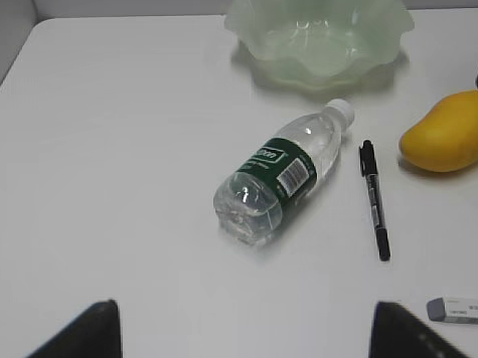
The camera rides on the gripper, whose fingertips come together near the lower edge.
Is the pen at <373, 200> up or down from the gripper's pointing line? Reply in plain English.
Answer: In the gripper's own frame, pointing straight at the pen at <373, 200> requires the gripper to move down.
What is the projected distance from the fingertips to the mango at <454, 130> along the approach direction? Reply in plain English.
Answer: Roughly 33.8 cm.
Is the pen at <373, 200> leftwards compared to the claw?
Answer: No.
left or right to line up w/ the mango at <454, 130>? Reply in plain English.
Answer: Right for the mango at <454, 130>.
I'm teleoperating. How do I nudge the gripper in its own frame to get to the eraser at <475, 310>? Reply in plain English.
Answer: You'd move 17.5 cm to the right, 12.9 cm down and 21.7 cm forward.
